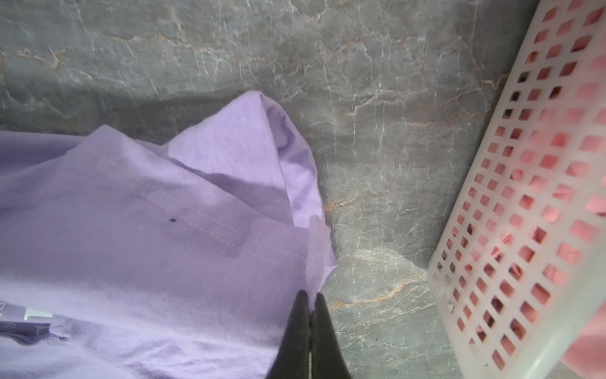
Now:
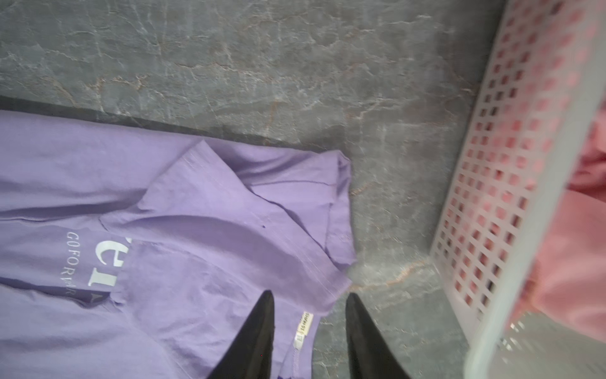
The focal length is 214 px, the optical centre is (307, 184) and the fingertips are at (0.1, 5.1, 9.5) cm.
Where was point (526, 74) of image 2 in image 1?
[581, 69]
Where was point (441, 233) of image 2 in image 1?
[443, 252]
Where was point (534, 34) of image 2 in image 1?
[597, 11]
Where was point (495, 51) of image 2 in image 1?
[532, 31]
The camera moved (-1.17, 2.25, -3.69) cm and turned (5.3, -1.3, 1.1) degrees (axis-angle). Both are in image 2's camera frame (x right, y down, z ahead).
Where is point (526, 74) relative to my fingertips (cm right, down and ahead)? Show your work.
Match in image 1: (581, 69)
Lens distortion: small
Corrected for the turn = (581, 69) rotated by (-5.3, 1.3, -1.1) degrees = (579, 85)
Shift in x = 579 - 526 = 53 px
Pixels from centre = 579 - 307 = 272 px
Depth = (focal length * move right - pixels from centre * move ahead) / shift = (214 * (-1.17) - 272 * (-3.69)) / 53 = (-250.38 - (-1003.68)) / 53 = 753.3 / 53 = 14.2 cm
Right of the camera ≈ 14.6 cm
Down from the camera ≈ -6.8 cm
Offset = (right, down, depth) - fingertips = (14.6, -6.8, 14.2) - (0.1, 5.1, 9.5) = (14.5, -11.9, 4.7) cm
Between the fingers? no
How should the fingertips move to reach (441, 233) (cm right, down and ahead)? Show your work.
Match in image 1: (443, 252)
Lens distortion: small
Corrected for the turn = (443, 252) rotated by (-5.3, 1.3, -1.1) degrees = (456, 273)
Shift in y = 273 - 233 = 40 px
Pixels from centre = 273 - 184 = 89 px
Depth = (focal length * move down - pixels from centre * move ahead) / shift = (214 * 2.25 - 89 * (-3.69)) / 40 = (481.5 - (-328.41)) / 40 = 809.91 / 40 = 20.2 cm
Right of the camera ≈ 12.7 cm
Down from the camera ≈ 4.3 cm
Offset = (right, down, depth) - fingertips = (12.7, 4.3, 20.2) - (0.1, 5.1, 9.5) = (12.6, -0.8, 10.7) cm
Between the fingers? no
